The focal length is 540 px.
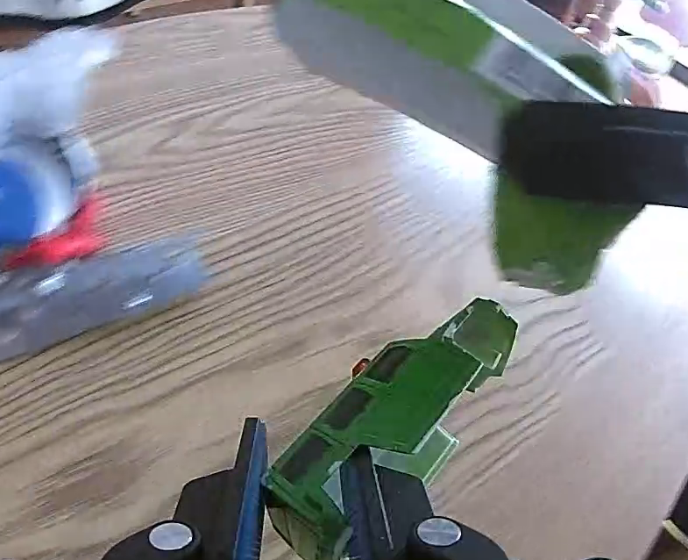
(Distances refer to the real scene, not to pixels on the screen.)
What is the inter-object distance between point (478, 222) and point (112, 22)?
0.860 meters

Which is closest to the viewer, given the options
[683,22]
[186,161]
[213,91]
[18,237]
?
[18,237]

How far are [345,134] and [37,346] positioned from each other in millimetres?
235

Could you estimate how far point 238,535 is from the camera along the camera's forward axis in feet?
0.252

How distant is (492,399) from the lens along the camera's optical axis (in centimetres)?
22.6

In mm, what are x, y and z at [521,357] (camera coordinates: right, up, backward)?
(85, -36, -247)

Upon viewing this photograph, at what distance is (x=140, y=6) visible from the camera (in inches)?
34.94

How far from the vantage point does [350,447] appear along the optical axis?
0.109 metres

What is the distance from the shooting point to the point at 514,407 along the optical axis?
0.226 meters

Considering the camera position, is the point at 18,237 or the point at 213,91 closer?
the point at 18,237

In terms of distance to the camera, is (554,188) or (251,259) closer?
(554,188)

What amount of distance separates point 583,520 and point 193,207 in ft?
0.777

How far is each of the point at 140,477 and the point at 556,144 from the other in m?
0.163

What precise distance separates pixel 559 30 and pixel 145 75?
321 millimetres

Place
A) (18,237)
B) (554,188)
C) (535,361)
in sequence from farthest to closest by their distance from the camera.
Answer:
(535,361) > (18,237) > (554,188)

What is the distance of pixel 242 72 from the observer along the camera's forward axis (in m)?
0.385

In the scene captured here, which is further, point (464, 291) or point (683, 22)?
point (683, 22)

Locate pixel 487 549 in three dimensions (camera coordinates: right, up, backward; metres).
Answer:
(0.022, -0.040, -0.072)

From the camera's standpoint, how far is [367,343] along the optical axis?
0.233m

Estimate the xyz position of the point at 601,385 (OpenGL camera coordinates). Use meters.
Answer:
(0.131, -0.051, -0.246)

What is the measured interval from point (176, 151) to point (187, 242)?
79 millimetres

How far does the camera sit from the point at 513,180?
0.106 m

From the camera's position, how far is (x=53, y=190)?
207mm
